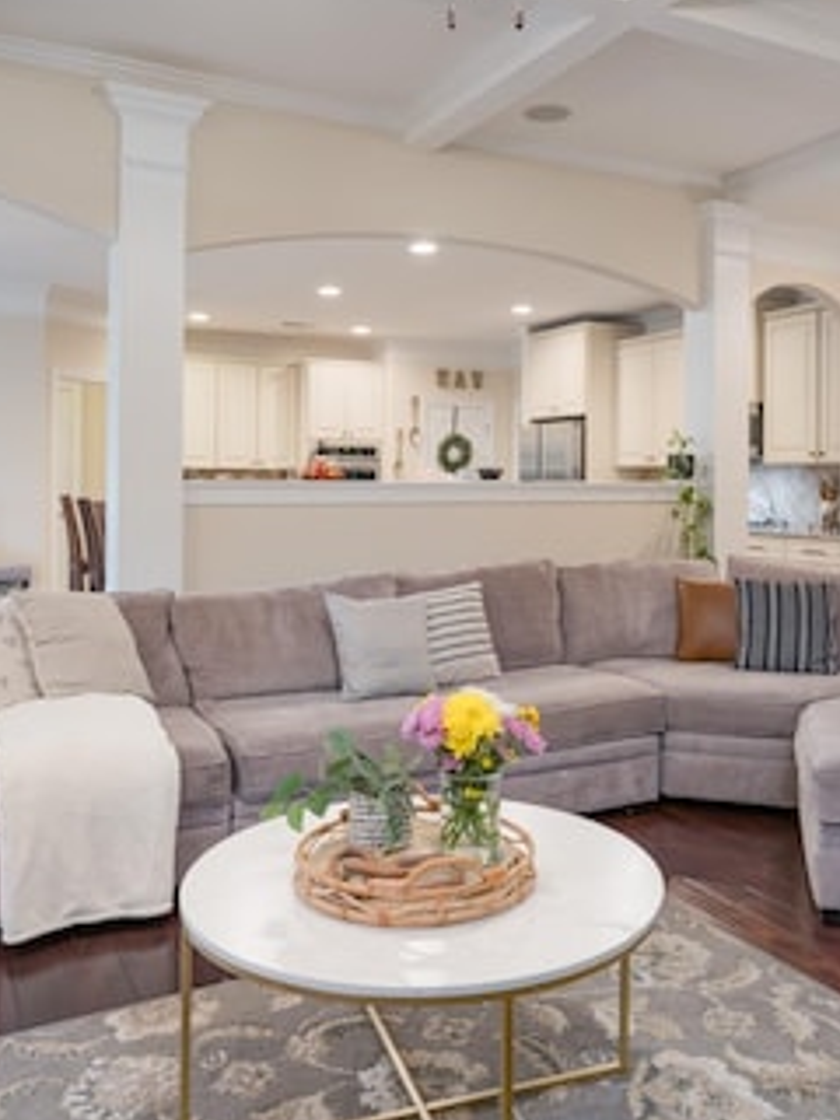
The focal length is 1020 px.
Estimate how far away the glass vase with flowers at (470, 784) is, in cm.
197.4
